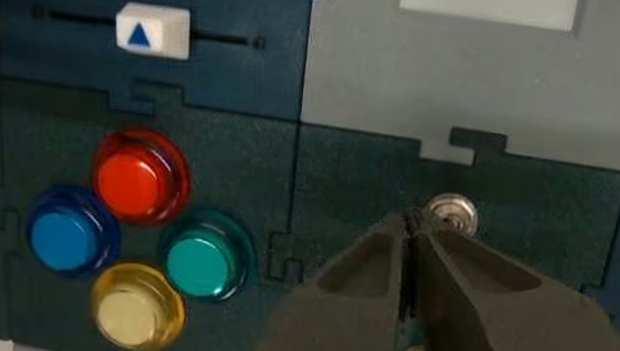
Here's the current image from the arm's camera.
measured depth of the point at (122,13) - 16.2 cm
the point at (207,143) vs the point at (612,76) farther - the point at (207,143)
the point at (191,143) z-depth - 18.3 cm
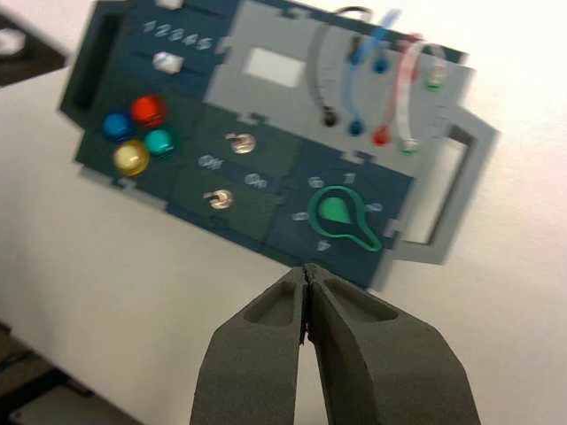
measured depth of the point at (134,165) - 35.8 cm
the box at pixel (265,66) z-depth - 34.0 cm
